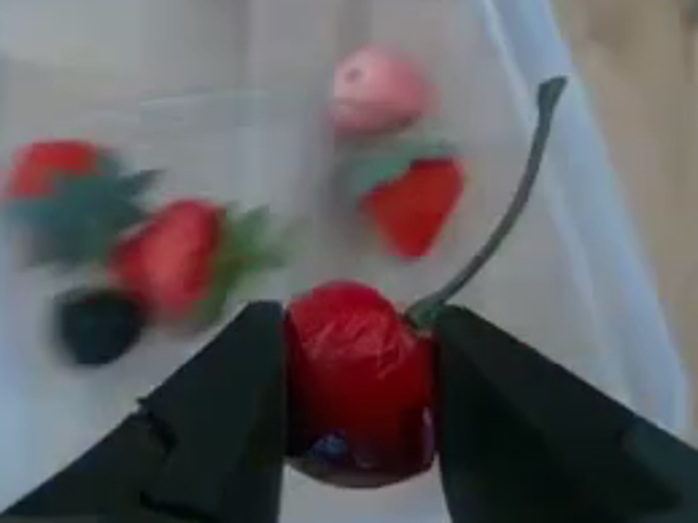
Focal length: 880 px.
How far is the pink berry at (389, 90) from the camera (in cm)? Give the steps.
Physical size ~ 3.4 cm
Endpoints: (332, 90), (429, 90)
Size in the image = 429 - 332 = 97 px
Depth = focal length * physical size / size in the image = 880 * 3.4 / 97 = 30.8 cm
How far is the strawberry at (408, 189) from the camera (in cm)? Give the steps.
Physical size ~ 3.5 cm
Endpoints: (370, 217), (453, 157)
Size in the image = sqrt((453 - 370)**2 + (217 - 157)**2) = 102 px
Depth = focal length * physical size / size in the image = 880 * 3.5 / 102 = 30.2 cm
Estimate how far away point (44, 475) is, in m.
0.254
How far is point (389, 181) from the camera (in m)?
0.301
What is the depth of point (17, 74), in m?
0.297
